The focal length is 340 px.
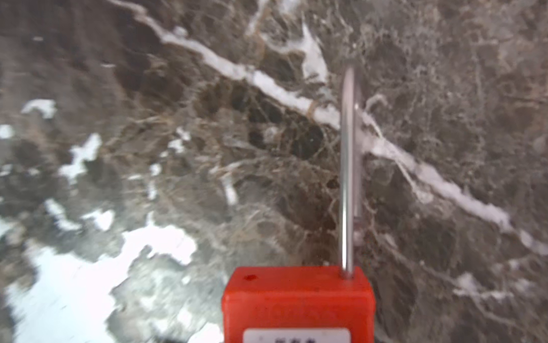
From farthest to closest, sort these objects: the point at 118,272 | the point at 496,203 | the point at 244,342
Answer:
the point at 118,272 > the point at 496,203 > the point at 244,342

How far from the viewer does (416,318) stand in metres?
0.125

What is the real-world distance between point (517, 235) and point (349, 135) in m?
0.071

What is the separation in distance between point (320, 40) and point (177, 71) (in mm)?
55

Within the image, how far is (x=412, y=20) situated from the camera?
0.389 ft

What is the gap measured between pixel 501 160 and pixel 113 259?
151 millimetres

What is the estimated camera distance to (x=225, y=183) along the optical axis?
0.132m

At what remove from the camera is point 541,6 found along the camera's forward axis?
0.369 ft

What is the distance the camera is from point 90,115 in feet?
0.451

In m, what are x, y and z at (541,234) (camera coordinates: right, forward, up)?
(0.097, 0.117, -0.021)

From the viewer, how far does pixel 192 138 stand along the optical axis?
0.133m

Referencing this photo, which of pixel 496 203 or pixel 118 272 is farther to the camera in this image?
pixel 118 272

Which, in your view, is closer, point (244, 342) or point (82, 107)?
point (244, 342)

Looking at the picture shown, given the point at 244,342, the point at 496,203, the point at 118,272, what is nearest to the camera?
the point at 244,342

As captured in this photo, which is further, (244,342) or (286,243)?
(286,243)

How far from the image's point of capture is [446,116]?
0.119 m

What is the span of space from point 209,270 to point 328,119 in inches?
2.81

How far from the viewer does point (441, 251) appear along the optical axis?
122 millimetres

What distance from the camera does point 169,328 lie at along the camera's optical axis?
13.9cm

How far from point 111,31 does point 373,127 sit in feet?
0.344

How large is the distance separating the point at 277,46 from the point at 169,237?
0.080m

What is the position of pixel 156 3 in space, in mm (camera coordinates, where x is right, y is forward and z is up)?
(-44, 131, 59)

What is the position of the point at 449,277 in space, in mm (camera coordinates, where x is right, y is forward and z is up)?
(65, 122, -37)
